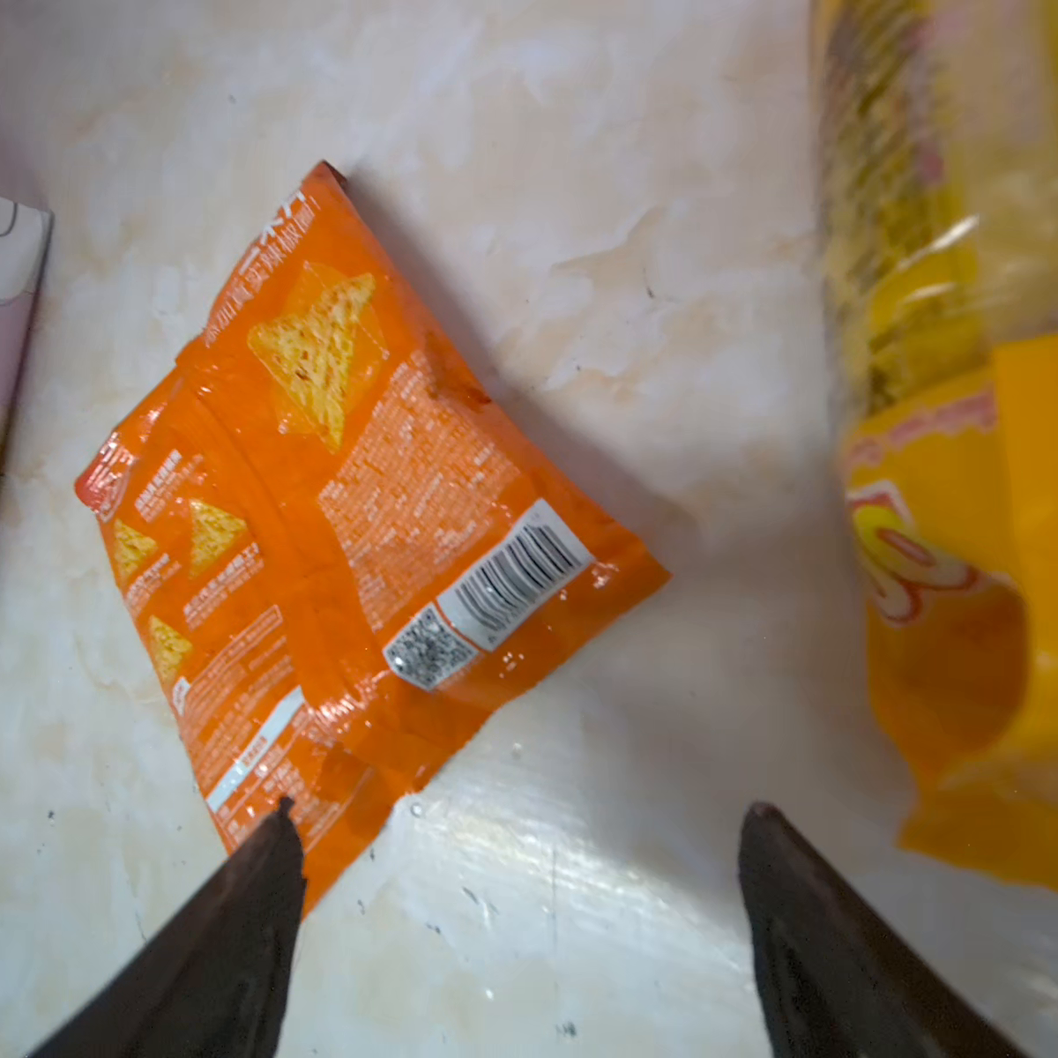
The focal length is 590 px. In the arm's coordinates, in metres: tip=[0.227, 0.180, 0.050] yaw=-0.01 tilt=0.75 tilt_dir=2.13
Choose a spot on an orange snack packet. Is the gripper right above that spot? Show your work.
Orange snack packet: at (354, 512)
Going straight down, the gripper lands at: (593, 770)
Gap right in the image ≈ -0.052 m
Gap up in the image ≈ 0.054 m
Image right, in the arm's axes = (cos(yaw), sin(yaw)) = (cos(-0.01), sin(-0.01)) = (1.000, -0.010)
Image up, in the arm's axes = (-sin(yaw), cos(yaw)) = (0.010, 1.000)
Move = gap right × image right + gap up × image up = -0.052 × (1.000, -0.010) + 0.054 × (0.010, 1.000) = (-0.051, 0.055) m
Target = tip + move = (0.227, 0.180) + (-0.051, 0.055) = (0.176, 0.235) m
Length of the move = √((-0.051)² + 0.055²) = 0.075 m
Lined up (within 0.02 m)? 0.075 ≥ 0.02, so no
